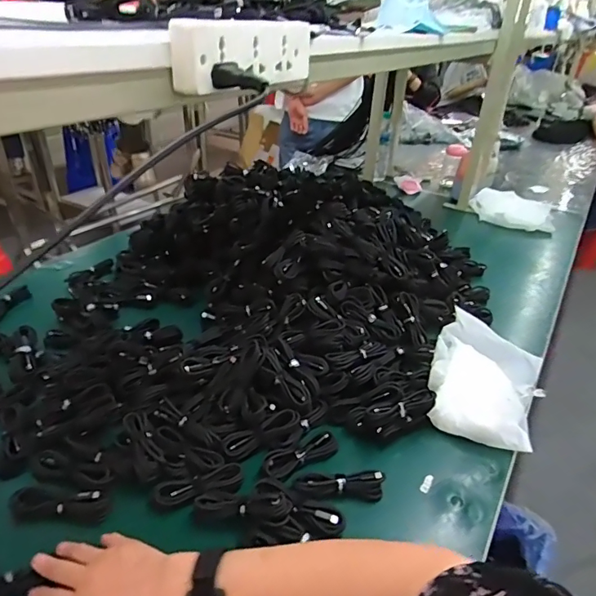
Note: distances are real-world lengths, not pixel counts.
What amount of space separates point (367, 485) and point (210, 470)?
19.9 cm

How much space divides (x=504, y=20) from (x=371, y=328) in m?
0.872

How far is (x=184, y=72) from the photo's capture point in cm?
36.1

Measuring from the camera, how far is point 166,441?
605mm

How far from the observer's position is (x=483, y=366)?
29.88 inches

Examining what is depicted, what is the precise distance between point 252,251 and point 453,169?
91.8 centimetres

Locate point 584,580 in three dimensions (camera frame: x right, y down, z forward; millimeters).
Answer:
(918, 905, 1471)

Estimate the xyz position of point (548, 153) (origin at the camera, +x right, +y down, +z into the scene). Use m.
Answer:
(1.089, -0.627, 2.002)

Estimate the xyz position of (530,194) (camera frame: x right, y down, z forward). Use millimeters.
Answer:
(826, -367, 1635)

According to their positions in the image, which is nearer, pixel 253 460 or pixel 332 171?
pixel 253 460

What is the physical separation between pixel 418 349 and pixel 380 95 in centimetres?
95.7

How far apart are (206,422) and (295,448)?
0.136m

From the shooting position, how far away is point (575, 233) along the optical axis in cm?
128.0

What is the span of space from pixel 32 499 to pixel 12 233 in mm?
1863

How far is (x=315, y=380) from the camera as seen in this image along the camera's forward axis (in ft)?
2.210

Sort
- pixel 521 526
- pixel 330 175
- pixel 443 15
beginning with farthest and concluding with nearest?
pixel 330 175 > pixel 443 15 > pixel 521 526

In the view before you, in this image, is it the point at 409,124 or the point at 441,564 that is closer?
the point at 441,564

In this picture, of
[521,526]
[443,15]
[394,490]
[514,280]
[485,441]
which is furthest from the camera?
[514,280]

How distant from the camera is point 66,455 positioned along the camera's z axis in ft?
1.920

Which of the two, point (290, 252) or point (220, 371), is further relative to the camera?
point (290, 252)

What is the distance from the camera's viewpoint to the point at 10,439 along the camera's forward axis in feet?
1.977

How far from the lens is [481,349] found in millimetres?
787

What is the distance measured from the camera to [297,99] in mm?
1991
